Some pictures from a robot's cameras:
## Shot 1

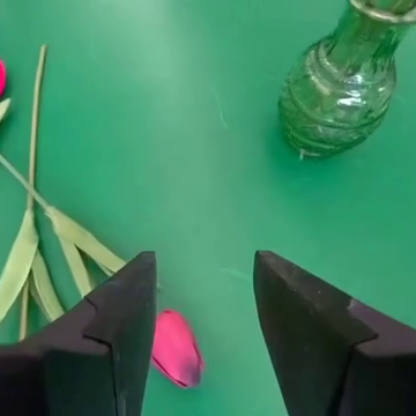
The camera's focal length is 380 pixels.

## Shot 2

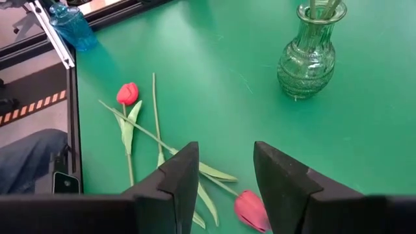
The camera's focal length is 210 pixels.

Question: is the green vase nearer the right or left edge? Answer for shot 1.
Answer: Right.

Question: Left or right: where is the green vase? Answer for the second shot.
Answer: Right.

